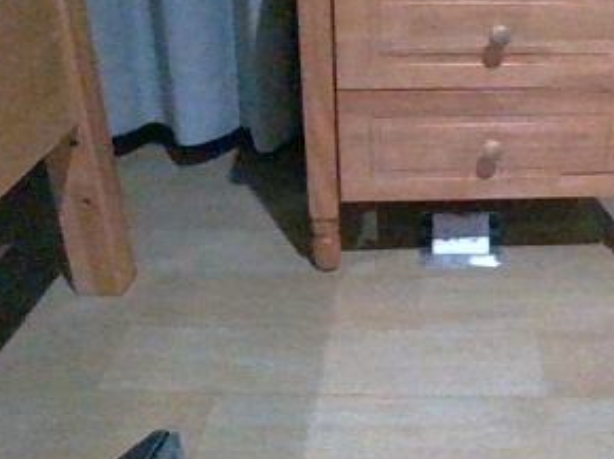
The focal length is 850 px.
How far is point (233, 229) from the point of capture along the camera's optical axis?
49.89 inches

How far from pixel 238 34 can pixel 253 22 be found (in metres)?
0.043

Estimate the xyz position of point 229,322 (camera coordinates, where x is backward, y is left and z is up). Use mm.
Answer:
(-1059, 92, -115)

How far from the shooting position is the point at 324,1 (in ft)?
3.152

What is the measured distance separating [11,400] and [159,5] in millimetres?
608

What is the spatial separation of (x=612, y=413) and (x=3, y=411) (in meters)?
0.647

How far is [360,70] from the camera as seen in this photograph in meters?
0.992

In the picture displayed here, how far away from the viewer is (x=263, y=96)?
1331 mm

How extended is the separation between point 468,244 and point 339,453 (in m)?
0.420

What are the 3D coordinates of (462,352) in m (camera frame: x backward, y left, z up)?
(-0.976, -0.183, -0.144)

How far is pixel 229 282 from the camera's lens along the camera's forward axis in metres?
1.139

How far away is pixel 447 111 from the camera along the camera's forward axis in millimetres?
1008

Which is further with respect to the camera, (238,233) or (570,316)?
(238,233)

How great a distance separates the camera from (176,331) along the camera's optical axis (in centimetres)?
104.8

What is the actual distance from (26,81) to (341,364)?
1.426ft

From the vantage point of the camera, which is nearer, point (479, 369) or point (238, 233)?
point (479, 369)

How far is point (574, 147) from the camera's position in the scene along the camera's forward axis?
1.016 m

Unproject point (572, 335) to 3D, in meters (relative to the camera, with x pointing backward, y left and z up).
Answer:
(-0.990, -0.322, -0.128)

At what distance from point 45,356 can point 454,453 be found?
1.610 ft

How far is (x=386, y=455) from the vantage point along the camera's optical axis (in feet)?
2.723
